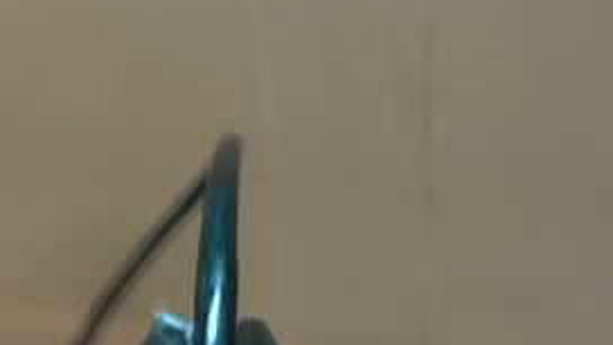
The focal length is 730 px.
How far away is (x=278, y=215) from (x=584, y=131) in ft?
0.954

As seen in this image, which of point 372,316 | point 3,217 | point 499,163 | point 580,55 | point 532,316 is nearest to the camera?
point 580,55

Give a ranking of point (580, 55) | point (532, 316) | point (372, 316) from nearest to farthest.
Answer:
point (580, 55) → point (532, 316) → point (372, 316)

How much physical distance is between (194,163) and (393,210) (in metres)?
0.196

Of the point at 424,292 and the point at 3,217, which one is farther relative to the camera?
the point at 3,217

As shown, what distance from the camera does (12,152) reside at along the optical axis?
0.774 m

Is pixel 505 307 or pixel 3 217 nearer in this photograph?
pixel 505 307

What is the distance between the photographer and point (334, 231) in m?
0.732

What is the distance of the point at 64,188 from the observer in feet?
2.575

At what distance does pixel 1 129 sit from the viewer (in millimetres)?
757

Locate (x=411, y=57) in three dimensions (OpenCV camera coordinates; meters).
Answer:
(0.084, -0.094, 0.601)

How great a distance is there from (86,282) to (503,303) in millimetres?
467

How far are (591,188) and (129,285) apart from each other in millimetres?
500

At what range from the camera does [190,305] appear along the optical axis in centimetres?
83.8

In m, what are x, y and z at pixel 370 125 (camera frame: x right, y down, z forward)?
(0.054, -0.043, 0.649)

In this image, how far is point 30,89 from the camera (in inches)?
28.10

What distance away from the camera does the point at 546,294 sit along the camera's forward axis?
2.345 ft

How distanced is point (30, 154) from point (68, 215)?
85mm

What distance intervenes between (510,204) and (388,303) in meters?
0.175

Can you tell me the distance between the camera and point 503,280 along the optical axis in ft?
2.353

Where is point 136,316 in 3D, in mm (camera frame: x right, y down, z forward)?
(-194, 162, 838)

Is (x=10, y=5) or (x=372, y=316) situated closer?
(x=10, y=5)

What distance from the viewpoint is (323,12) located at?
1.947 feet
